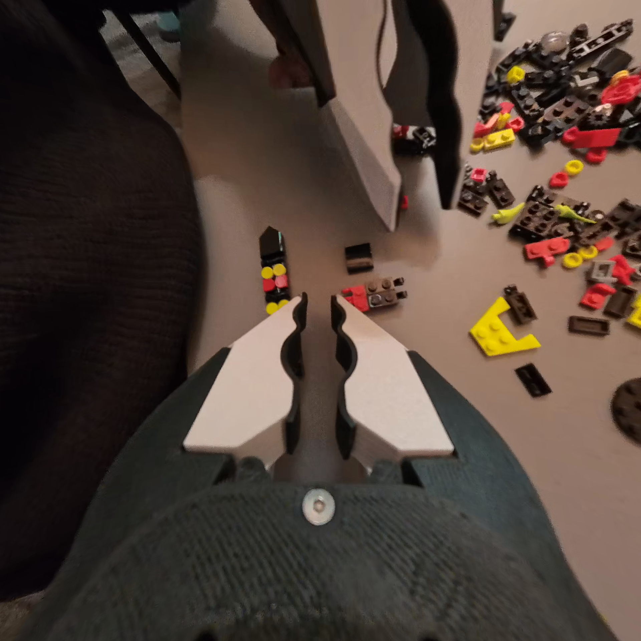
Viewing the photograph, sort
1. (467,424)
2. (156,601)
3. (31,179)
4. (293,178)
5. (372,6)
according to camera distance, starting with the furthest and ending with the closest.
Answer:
(293,178)
(31,179)
(372,6)
(467,424)
(156,601)

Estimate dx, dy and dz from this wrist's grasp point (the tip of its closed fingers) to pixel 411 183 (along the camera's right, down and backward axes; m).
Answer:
(0.059, -0.074, -0.022)

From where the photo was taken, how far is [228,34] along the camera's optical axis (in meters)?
0.233

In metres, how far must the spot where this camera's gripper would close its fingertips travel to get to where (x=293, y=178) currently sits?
0.099

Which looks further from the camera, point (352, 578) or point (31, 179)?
point (31, 179)

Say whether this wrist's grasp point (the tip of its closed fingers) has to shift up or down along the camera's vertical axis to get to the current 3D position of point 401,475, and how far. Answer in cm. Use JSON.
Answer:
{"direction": "down", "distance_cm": 4.8}

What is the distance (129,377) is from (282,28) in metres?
0.182

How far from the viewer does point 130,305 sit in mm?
162

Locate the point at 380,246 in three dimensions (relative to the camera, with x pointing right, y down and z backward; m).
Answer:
(0.038, -0.047, -0.171)

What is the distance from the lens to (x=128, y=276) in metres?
0.162

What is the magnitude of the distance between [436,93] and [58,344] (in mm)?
217

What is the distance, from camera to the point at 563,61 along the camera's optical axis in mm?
163

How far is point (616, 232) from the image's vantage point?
0.472ft

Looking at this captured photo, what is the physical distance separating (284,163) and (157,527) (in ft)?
0.701

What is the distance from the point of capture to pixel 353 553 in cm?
4.4

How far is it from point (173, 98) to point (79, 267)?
1499 mm

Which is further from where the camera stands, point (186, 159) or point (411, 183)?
point (186, 159)

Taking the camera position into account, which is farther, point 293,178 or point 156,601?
point 293,178

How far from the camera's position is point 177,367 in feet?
0.599

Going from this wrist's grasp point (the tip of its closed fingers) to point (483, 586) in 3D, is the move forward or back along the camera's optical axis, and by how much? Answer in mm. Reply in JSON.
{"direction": "back", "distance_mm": 112}

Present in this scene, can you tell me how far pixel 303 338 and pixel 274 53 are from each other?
0.771ft

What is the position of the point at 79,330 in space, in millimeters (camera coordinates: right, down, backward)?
(-128, 5, -143)

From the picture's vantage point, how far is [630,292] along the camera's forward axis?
13.6 cm

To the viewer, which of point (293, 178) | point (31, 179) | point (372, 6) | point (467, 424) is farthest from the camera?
point (293, 178)

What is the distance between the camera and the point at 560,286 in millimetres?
146

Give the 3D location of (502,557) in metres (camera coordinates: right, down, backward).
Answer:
(0.030, 0.039, -0.044)
